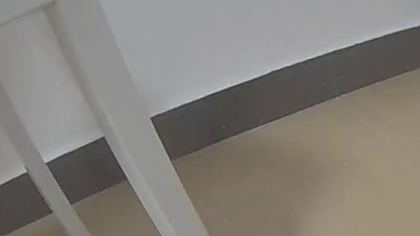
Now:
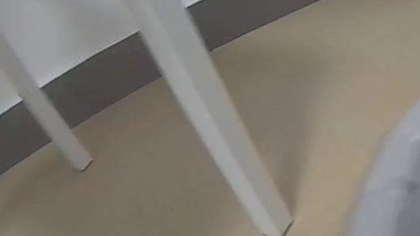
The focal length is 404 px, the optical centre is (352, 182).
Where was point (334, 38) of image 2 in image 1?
[336, 143]
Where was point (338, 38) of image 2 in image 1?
[340, 143]
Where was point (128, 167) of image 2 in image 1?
out of view
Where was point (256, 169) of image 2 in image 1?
out of view
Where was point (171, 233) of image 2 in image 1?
out of view
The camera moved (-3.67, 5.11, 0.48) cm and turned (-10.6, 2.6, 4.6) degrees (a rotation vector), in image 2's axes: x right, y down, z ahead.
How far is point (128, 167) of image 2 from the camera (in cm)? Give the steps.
Match in image 1: out of view, so can't triangulate
Estimated depth ≈ 52.3 cm
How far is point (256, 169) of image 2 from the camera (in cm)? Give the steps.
Match in image 1: out of view, so can't triangulate
Estimated depth ≈ 34.2 cm
